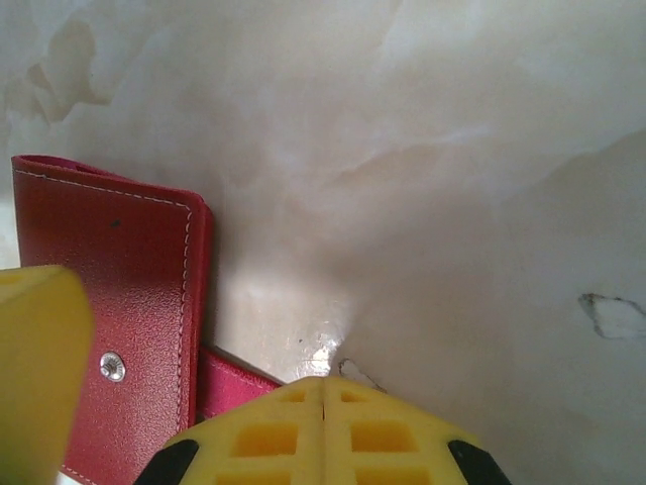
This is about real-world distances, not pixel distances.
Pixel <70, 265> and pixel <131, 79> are 5 cm apart.
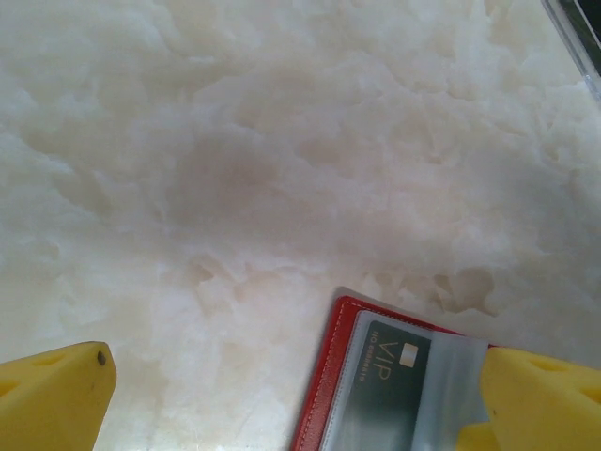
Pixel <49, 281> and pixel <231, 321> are 8 cm apart.
